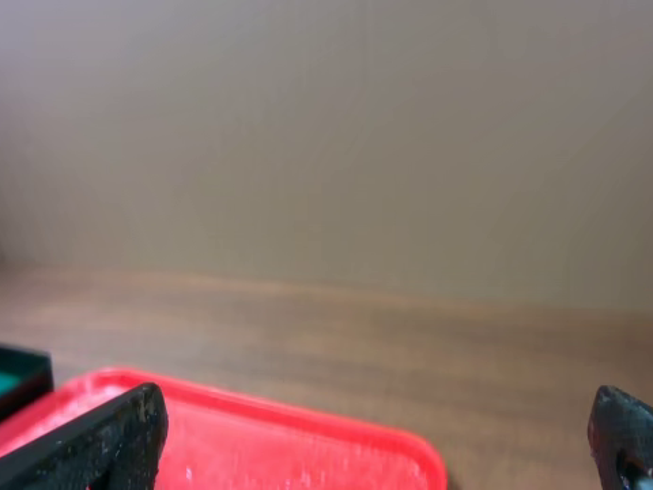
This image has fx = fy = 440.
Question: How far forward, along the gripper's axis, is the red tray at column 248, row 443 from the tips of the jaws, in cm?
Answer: approx. 20.8 cm

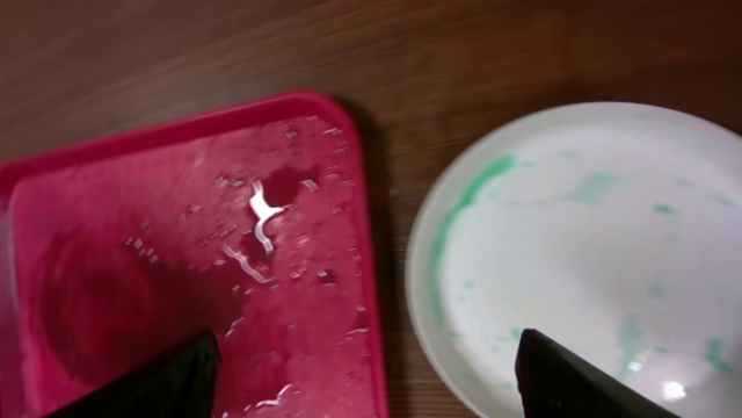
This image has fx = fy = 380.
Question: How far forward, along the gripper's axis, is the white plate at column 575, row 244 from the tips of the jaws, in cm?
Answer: approx. 11.3 cm

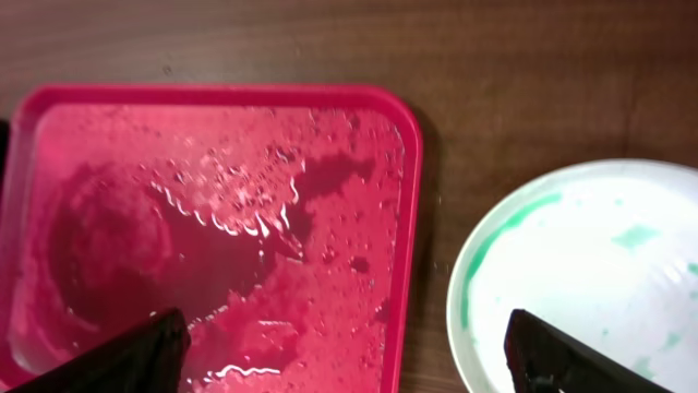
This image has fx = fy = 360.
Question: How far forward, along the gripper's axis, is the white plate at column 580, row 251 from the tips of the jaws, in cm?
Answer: approx. 11.7 cm

